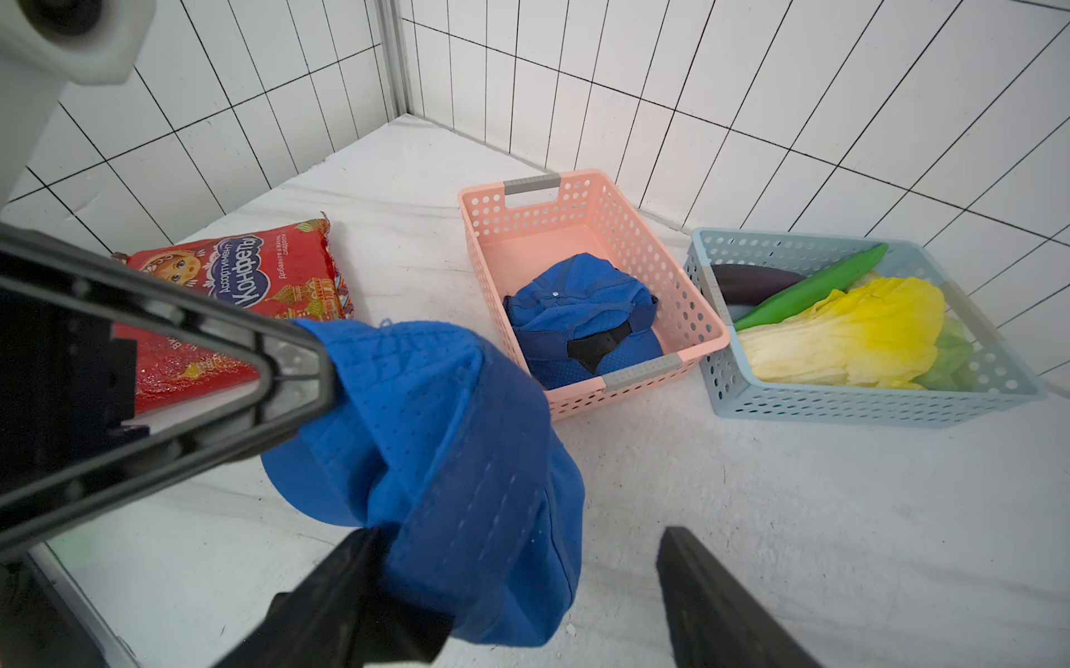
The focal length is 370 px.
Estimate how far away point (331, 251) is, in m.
0.518
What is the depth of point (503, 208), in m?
0.507
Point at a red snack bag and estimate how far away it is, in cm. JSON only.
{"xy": [269, 272], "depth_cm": 43.4}
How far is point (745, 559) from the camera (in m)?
0.330
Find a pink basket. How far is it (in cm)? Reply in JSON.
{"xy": [521, 240], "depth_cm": 54.7}
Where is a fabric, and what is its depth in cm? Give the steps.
Pixel: (581, 298)
Edges: (517, 339), (651, 295)
Apparent size = √((651 - 517)² + (339 - 295)²) = 141 px
Real size ≈ 16.0 cm
Depth = focal length · real size / apparent size = 370 · 16.0 / 141 = 42.0 cm
